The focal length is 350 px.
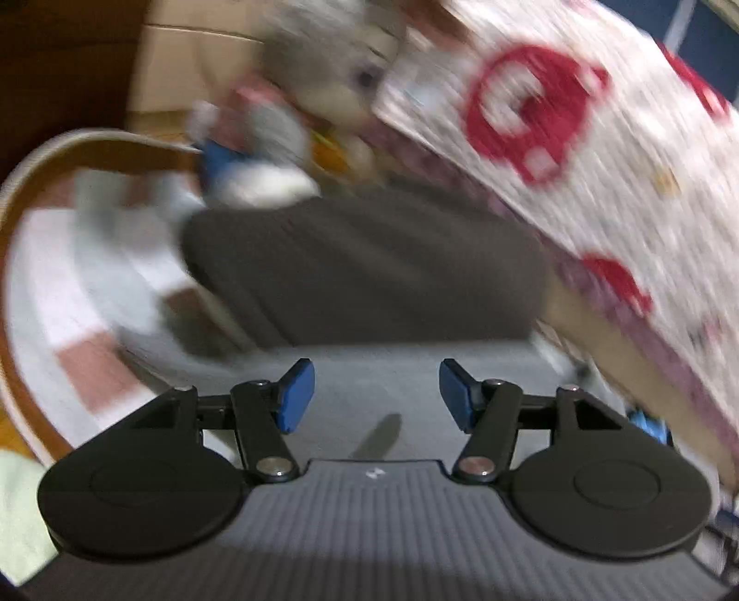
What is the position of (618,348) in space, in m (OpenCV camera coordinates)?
(0.456, 0.111, 0.503)

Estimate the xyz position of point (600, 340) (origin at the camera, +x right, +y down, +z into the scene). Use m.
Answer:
(0.420, 0.096, 0.517)

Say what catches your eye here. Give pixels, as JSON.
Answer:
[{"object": "dark grey garment", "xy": [365, 273]}]

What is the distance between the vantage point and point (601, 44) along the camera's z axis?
1.149 ft

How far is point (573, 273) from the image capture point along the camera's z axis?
50.5 centimetres

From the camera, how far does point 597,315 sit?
0.50 meters

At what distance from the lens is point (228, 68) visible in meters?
0.53

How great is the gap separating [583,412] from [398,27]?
0.41 metres

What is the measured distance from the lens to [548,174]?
46.9 cm

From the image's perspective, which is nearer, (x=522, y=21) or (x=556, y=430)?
(x=556, y=430)

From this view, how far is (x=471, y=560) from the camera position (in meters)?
0.04

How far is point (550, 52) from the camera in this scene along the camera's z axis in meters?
0.39

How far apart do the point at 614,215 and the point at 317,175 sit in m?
0.46

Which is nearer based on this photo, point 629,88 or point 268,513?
point 268,513

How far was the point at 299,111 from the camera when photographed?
0.37m

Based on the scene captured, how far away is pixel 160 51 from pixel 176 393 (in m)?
0.60

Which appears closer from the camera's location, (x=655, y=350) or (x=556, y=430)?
(x=556, y=430)

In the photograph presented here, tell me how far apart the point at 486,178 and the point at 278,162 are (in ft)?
1.11
